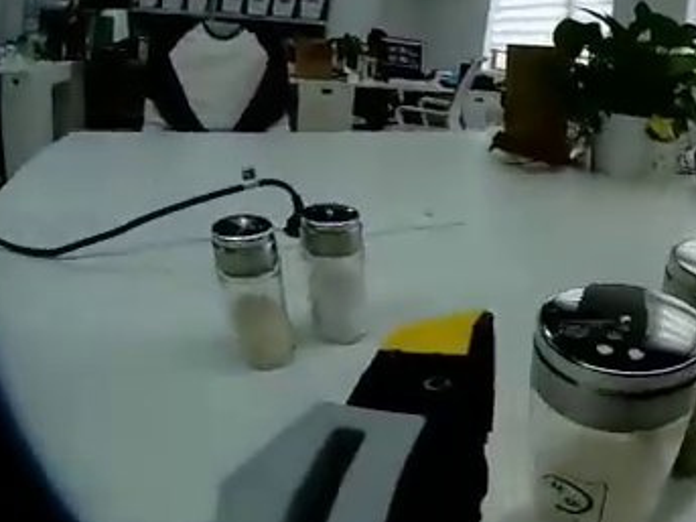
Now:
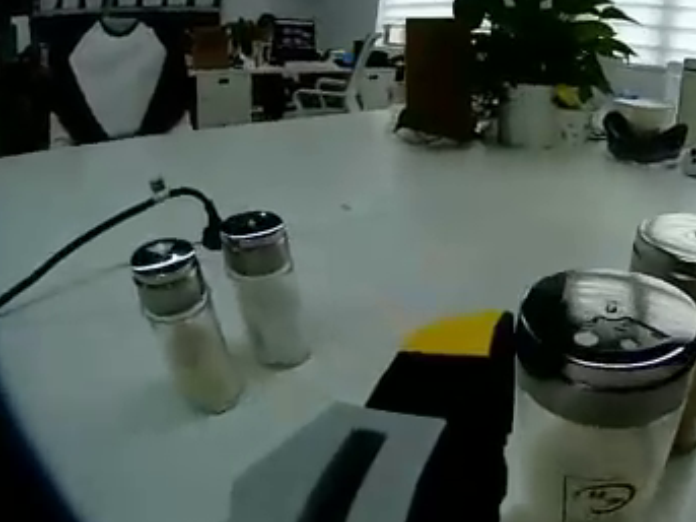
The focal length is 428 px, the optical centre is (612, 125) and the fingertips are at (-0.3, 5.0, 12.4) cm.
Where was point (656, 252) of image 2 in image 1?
[683, 274]
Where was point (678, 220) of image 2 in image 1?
out of view
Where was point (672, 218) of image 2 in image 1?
out of view
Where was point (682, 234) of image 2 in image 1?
out of view
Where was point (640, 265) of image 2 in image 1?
[670, 286]
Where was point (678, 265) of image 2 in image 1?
out of view
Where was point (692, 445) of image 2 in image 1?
out of view
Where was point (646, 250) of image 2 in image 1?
[676, 272]
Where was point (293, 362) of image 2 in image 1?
[346, 340]
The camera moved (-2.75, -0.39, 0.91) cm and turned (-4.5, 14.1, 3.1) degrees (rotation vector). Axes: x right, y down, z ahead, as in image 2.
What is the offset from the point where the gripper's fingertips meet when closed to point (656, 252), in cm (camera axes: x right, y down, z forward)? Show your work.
Match in image 1: (683, 274)
Lens distortion: small
With the camera's turn undone = (683, 274) rotated by (4.5, -14.1, -3.1) degrees = (583, 234)
Shift in x = 583 - 656 = -73 px
Pixels from centre = 583 - 612 = -29 px
Depth = (focal length * move right - pixels from centre * move ahead) / shift = (428 * (-2.75) - (-29) * 0.91) / (-73) = (-1177 - (-26.39)) / (-73) = -1150.61 / (-73) = 15.8 cm
Right of the camera: about 1.7 cm
Down from the camera: about 4.9 cm
From the fingertips = (right, down, depth) - fingertips = (1.7, 4.9, 15.8) - (-0.3, 5.0, 12.4) = (2.0, -0.1, 3.4) cm
Is that point where the fingertips would close? no
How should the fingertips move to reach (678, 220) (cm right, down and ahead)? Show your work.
Match in image 1: out of view, so can't triangulate
Depth: about 19.1 cm
Right of the camera: about 3.0 cm
Down from the camera: about 4.4 cm
From the fingertips = (right, down, depth) - fingertips = (3.0, 4.4, 19.1) - (-0.3, 5.0, 12.4) = (3.3, -0.6, 6.7) cm
Is that point where the fingertips would close? no
